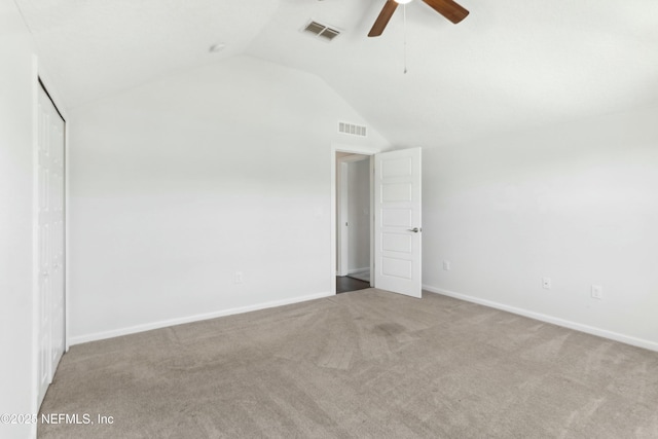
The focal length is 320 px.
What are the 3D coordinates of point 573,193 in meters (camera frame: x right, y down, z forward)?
(2.47, -0.26, 3.19)

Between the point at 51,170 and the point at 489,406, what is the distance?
131 inches

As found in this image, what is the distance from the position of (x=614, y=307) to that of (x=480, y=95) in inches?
95.3

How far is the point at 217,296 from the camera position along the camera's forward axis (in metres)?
3.53

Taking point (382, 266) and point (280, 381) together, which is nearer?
point (280, 381)

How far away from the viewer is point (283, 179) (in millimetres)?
3961

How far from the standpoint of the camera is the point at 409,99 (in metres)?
3.83

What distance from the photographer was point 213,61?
3299 millimetres

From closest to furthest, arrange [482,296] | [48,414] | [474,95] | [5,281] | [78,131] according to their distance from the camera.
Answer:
[5,281], [48,414], [78,131], [474,95], [482,296]

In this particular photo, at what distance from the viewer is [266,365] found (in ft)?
8.10

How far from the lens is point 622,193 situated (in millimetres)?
2887

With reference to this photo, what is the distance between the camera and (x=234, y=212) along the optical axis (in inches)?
142

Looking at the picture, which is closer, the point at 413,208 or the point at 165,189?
the point at 165,189

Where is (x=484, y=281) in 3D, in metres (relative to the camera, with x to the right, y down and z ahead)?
(1.96, 0.78, 3.97)

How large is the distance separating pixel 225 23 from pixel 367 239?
4.49 m

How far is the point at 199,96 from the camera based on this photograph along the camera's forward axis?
3.39 meters

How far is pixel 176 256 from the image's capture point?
3.28 meters

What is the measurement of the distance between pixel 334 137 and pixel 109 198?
9.00ft

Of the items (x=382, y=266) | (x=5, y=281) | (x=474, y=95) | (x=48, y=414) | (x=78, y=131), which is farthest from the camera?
(x=382, y=266)

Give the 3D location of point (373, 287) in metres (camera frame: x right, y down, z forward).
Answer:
(0.69, 1.04, 4.84)

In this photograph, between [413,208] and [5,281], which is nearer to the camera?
[5,281]

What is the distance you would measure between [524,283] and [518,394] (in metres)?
1.85

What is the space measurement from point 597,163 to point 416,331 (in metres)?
2.38
